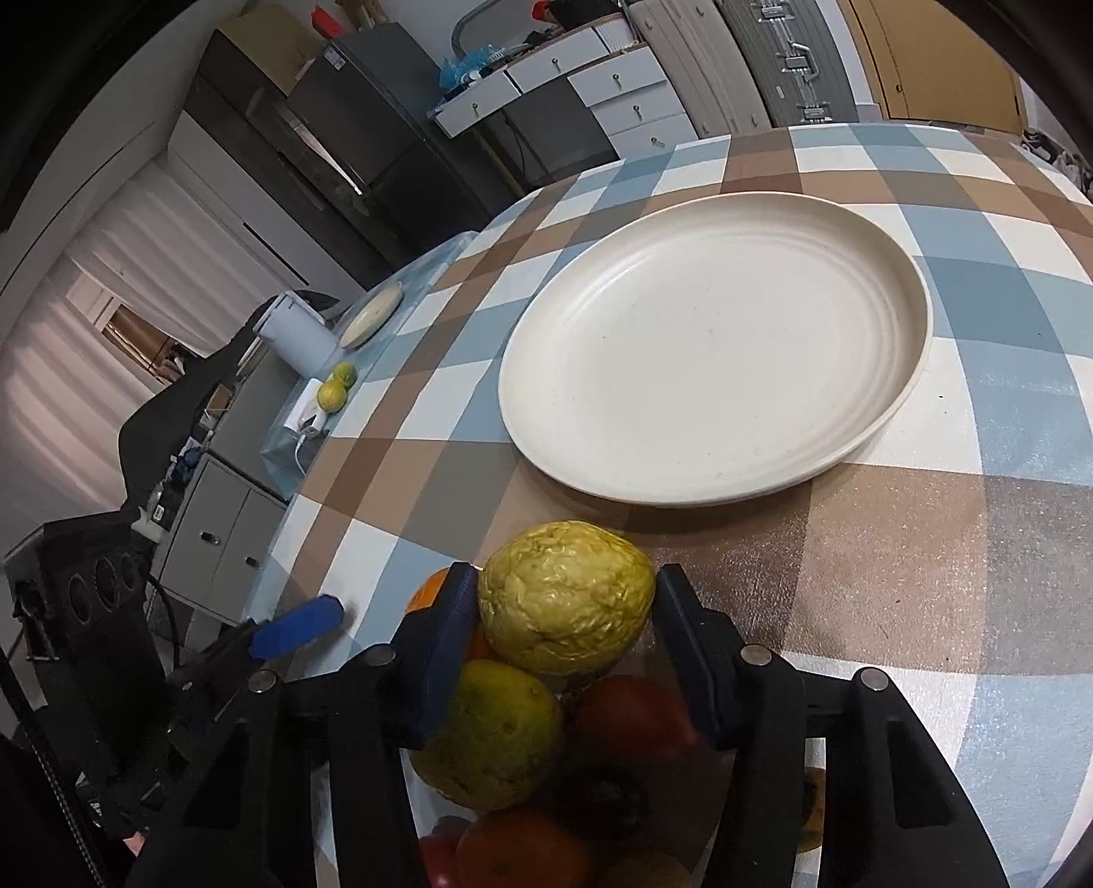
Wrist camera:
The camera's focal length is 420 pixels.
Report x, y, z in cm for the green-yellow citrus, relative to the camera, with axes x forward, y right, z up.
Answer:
(9.3, -1.8, -7.0)
